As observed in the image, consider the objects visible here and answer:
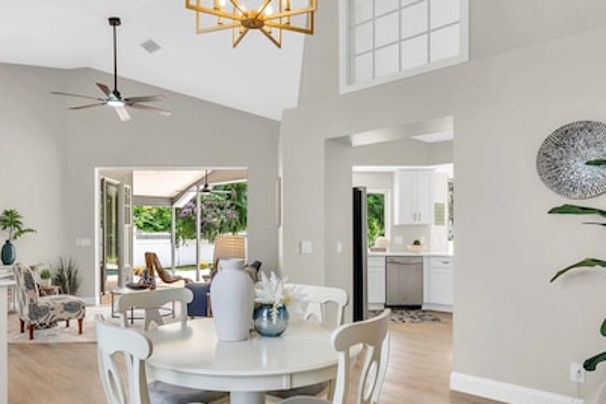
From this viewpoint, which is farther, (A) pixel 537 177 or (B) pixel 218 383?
(A) pixel 537 177

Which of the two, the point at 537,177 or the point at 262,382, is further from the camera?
the point at 537,177

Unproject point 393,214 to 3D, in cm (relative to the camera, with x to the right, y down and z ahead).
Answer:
(149, 21, 805)

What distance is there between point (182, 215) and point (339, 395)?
964 centimetres

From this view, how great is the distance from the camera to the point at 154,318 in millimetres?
2750

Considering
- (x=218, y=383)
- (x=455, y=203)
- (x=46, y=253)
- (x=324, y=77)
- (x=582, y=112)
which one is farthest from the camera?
(x=46, y=253)

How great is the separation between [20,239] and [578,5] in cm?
756

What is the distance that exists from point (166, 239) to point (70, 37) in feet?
18.3

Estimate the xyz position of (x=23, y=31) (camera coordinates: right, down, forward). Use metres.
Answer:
(-3.47, -2.11, 5.91)

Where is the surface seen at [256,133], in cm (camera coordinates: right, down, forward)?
(-78, -111, 795)

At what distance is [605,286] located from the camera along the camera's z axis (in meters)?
3.11

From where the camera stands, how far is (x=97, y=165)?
7848 mm

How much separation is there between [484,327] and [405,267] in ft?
12.5

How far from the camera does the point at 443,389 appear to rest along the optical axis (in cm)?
376

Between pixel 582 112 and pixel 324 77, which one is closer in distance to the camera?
pixel 582 112

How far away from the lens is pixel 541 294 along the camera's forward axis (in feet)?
11.0

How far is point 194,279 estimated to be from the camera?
35.6 ft

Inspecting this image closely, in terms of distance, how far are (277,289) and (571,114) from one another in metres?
2.33

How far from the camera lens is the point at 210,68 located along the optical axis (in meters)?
6.54

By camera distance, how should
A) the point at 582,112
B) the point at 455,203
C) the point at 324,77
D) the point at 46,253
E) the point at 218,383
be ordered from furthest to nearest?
the point at 46,253, the point at 324,77, the point at 455,203, the point at 582,112, the point at 218,383

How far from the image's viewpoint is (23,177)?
735 cm

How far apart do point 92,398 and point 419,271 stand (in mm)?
5215

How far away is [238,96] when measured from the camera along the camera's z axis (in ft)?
23.6
